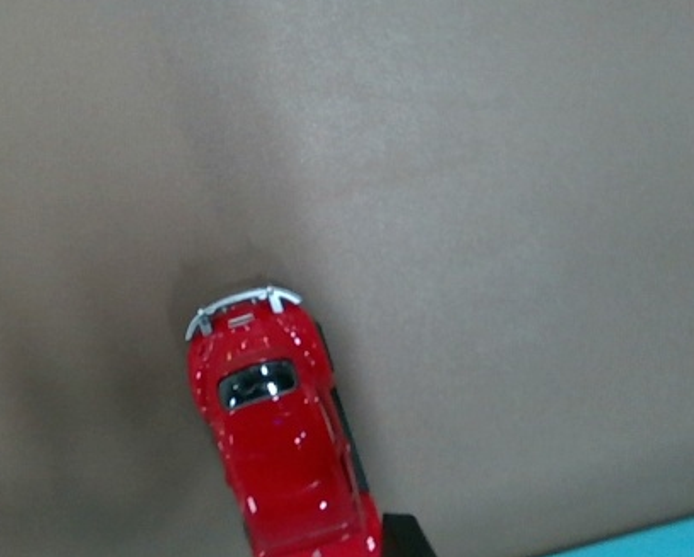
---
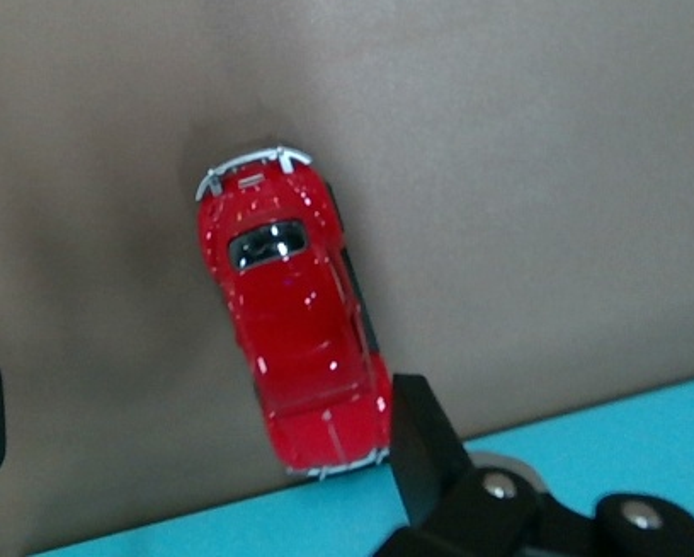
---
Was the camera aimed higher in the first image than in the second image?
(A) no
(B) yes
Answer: B
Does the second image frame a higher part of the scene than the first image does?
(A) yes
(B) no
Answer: B
